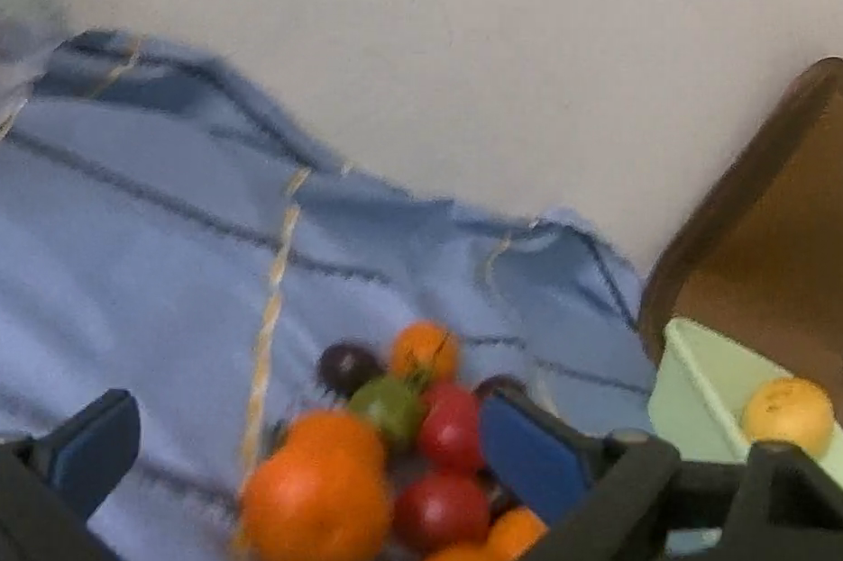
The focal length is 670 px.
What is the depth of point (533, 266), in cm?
44.0
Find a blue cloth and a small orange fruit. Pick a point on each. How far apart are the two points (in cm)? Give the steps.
Blue cloth: at (105, 248), depth ~ 26.6 cm
Small orange fruit: at (426, 350), depth ~ 27.1 cm
Offset across the image ~ 13.8 cm
Depth offset = 27.1 - 26.6 = 0.5 cm
Total distance = sqrt(offset across the image**2 + depth offset**2) = sqrt(13.8**2 + 0.5**2) = 13.8 cm
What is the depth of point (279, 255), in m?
0.321
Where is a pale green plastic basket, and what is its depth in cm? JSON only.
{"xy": [687, 403], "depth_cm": 31.0}
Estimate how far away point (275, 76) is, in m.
0.388
